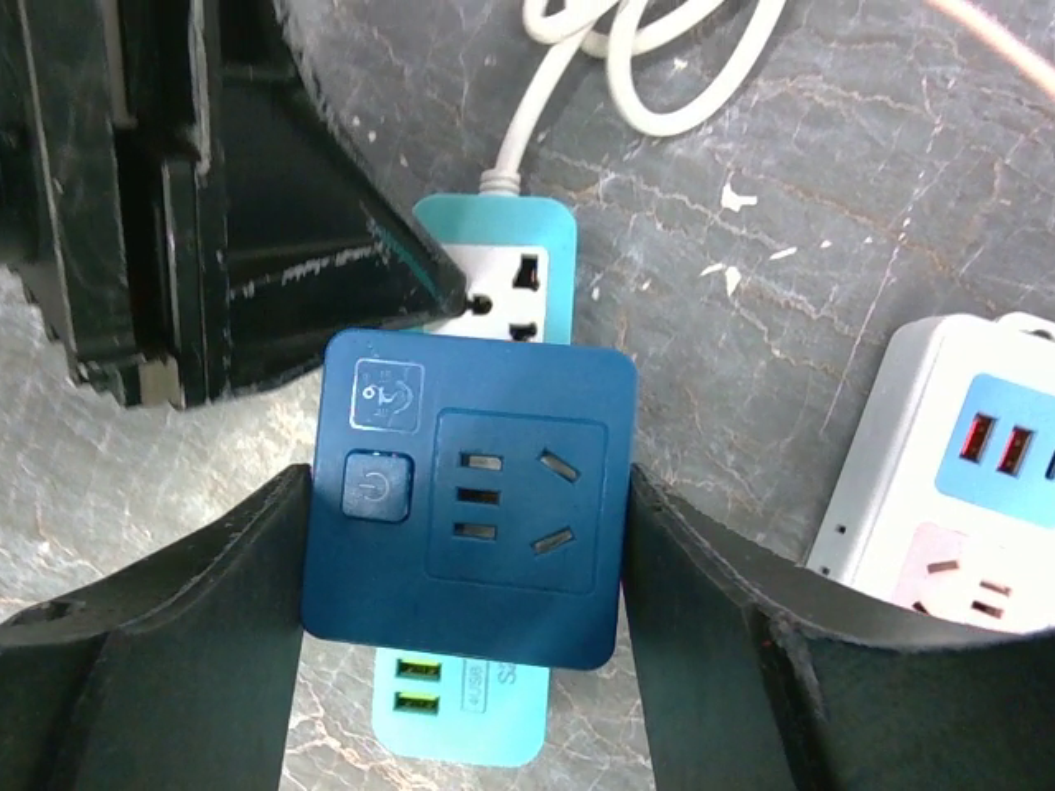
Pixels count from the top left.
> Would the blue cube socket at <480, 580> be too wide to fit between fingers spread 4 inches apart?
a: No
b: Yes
a
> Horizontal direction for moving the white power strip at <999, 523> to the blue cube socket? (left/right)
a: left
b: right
a
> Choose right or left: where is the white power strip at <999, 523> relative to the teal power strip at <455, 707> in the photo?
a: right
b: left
a
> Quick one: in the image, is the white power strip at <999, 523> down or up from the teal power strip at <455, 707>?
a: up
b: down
a
